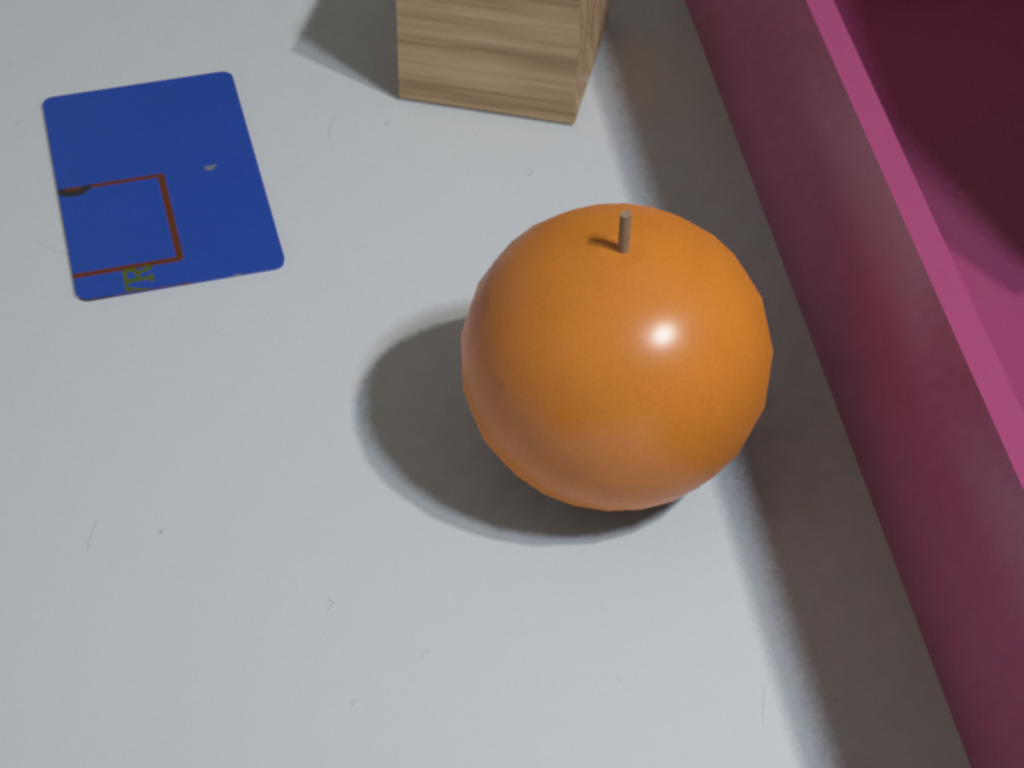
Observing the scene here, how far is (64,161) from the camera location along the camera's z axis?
553mm

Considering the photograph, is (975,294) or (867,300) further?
(975,294)

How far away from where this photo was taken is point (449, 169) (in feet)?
1.82

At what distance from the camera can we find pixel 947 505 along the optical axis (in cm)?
41.9

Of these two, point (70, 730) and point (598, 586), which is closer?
point (70, 730)

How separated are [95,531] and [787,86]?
0.20 m

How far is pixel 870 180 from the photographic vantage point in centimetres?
44.8

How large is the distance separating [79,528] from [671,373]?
14.2 centimetres

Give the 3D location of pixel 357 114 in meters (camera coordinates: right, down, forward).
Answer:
(-0.043, -0.076, 0.570)

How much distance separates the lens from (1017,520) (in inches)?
14.96

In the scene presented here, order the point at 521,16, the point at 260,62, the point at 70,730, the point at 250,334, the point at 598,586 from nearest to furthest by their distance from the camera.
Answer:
the point at 70,730
the point at 598,586
the point at 250,334
the point at 521,16
the point at 260,62

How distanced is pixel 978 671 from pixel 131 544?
189 millimetres

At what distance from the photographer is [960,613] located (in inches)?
16.45

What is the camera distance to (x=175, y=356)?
50.2cm

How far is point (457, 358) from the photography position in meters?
0.50

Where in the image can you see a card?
(159, 186)

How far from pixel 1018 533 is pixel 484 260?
190 mm

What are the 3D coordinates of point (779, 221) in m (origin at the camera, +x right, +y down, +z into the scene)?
(0.070, -0.042, 0.528)
